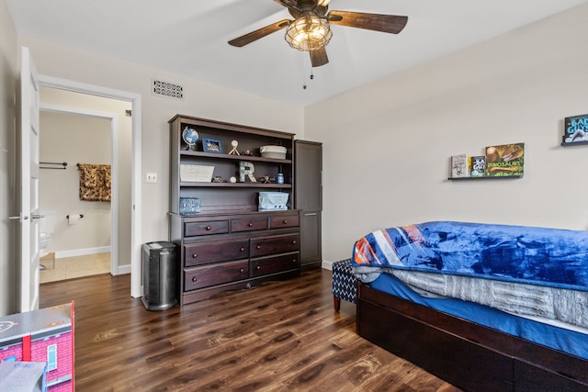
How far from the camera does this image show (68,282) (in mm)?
3354

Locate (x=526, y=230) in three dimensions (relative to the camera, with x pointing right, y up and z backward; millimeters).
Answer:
(1444, -216, -1644)

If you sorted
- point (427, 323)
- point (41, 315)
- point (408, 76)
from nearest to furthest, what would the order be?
point (41, 315) → point (427, 323) → point (408, 76)

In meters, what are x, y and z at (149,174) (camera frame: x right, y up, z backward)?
(-1.66, 0.24, -3.04)

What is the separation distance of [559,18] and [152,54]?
3.62 meters

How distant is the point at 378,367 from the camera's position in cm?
175

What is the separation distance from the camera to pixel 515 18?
2.14 meters

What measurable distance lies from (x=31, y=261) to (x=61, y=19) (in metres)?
1.96

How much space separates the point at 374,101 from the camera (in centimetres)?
336

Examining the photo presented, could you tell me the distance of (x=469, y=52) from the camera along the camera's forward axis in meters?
2.54

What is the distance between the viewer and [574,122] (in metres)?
1.99

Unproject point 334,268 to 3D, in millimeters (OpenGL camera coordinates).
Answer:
(397, -704, -2572)

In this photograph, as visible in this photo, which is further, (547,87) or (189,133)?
(189,133)

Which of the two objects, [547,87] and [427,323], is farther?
[547,87]

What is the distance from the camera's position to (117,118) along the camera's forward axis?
150 inches

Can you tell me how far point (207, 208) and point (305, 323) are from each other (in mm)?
1856

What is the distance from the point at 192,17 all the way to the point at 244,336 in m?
2.61

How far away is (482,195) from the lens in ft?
8.03

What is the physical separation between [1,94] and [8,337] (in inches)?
66.9

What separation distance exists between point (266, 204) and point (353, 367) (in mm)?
2220

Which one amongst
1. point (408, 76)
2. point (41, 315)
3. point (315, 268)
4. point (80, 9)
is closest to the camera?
point (41, 315)

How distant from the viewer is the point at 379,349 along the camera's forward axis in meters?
1.96

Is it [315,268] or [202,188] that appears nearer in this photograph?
[202,188]
